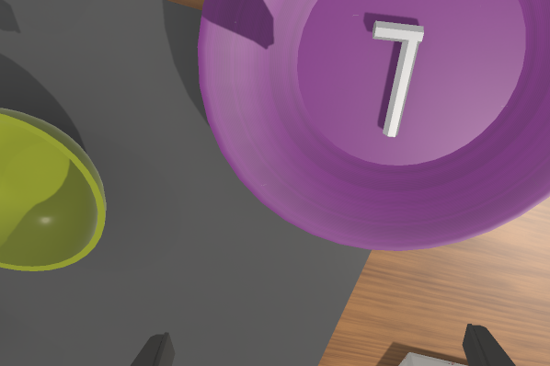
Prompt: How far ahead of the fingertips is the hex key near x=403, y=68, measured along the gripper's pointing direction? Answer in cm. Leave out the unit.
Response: 9.1

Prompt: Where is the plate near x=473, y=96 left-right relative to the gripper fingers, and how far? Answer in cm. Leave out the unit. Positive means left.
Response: -7.0

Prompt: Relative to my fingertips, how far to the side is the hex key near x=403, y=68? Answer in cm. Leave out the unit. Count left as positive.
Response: -3.6

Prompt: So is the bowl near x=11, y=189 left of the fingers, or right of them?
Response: left

